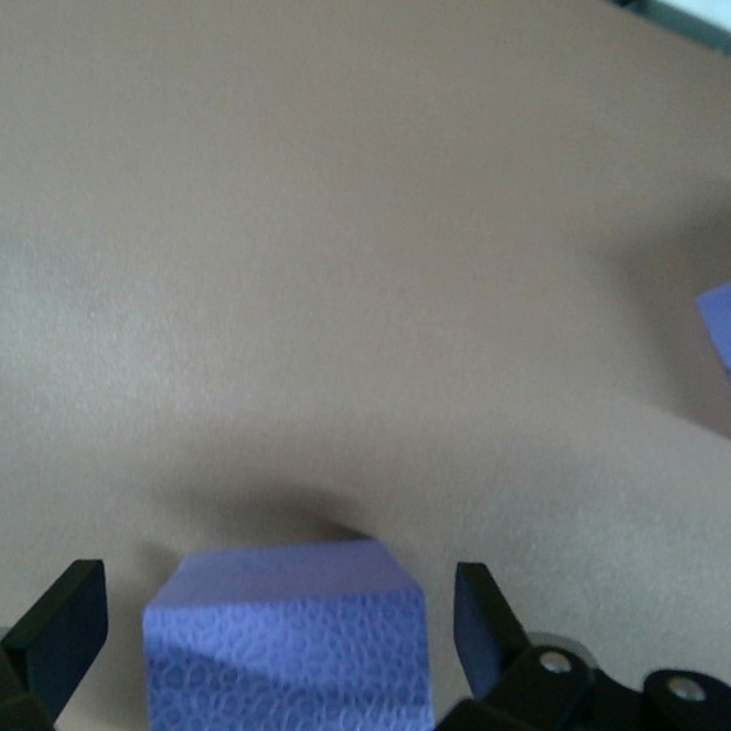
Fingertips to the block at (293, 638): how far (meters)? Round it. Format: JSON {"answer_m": 0.04}
